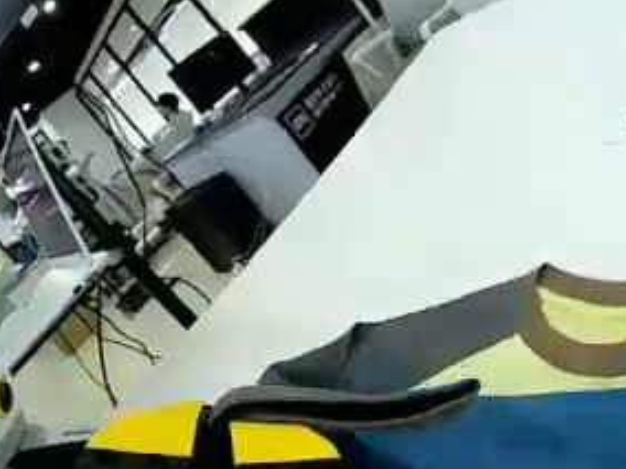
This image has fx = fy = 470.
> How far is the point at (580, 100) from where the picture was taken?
39.9cm
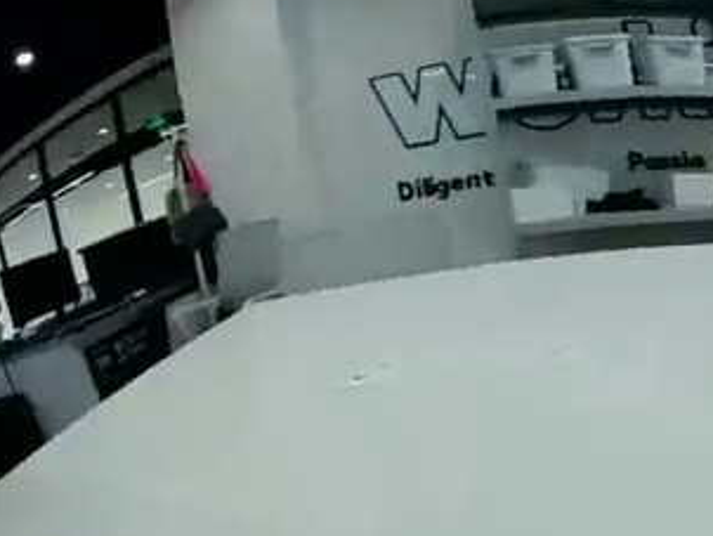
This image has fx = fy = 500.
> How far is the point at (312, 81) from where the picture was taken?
277.7cm
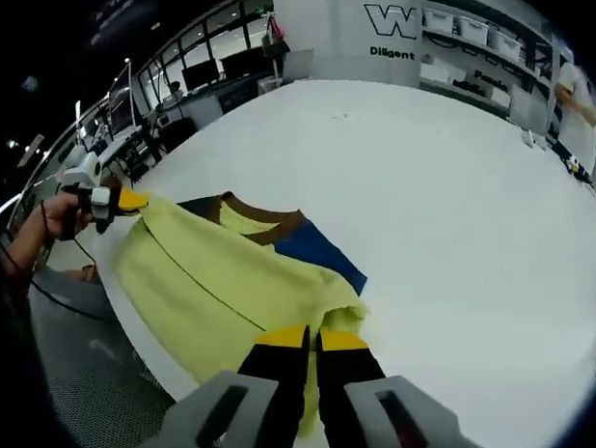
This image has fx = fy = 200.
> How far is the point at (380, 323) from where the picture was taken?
14.4cm
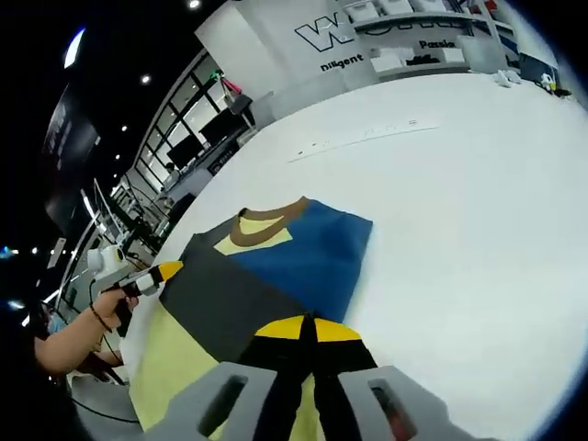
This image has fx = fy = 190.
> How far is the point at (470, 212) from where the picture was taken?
12.3cm
